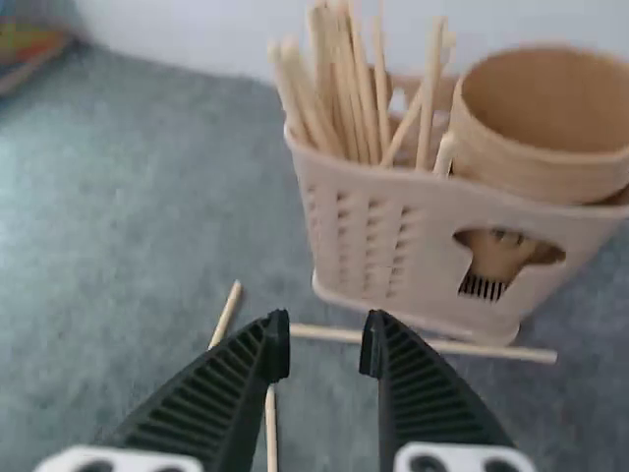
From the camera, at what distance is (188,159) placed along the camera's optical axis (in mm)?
397

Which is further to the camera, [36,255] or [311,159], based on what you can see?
[36,255]

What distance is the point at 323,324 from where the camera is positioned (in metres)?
0.304

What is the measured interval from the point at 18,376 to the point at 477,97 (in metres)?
0.323

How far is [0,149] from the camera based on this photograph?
1.353 ft

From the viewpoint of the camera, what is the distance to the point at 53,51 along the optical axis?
498mm

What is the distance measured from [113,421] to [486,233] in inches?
9.61

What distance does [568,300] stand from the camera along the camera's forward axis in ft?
1.014

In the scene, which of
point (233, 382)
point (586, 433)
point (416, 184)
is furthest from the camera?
point (586, 433)

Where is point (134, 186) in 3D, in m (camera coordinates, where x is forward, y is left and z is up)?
(0.380, 0.163, 0.043)

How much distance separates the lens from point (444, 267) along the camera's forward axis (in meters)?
0.236

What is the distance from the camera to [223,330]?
0.986 feet

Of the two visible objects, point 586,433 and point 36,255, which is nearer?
point 586,433

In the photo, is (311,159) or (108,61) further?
(108,61)

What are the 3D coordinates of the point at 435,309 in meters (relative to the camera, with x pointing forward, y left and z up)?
(0.282, -0.071, -0.046)

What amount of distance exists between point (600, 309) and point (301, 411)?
214 mm

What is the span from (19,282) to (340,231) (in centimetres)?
25.6

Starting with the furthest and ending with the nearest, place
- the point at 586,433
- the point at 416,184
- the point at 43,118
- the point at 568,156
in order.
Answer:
the point at 43,118
the point at 586,433
the point at 416,184
the point at 568,156

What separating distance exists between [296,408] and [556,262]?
171 millimetres

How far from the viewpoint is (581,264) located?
0.668ft

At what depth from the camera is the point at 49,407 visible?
279 mm

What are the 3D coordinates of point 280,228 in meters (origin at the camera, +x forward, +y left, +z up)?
(0.351, 0.035, 0.006)

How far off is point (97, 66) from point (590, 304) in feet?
1.695
